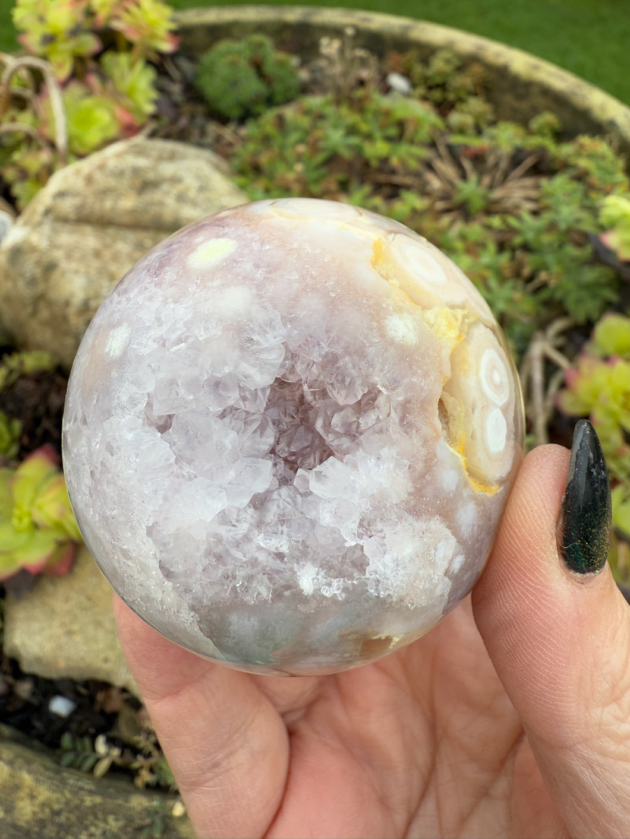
depth at the white quartz crystal = 0.150 meters
the mossy clump at (x=246, y=77) width, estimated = 0.039 meters
estimated width of the white quartz crystal = 0.071 meters
the mossy clump at (x=246, y=77) camera depth = 0.366 meters
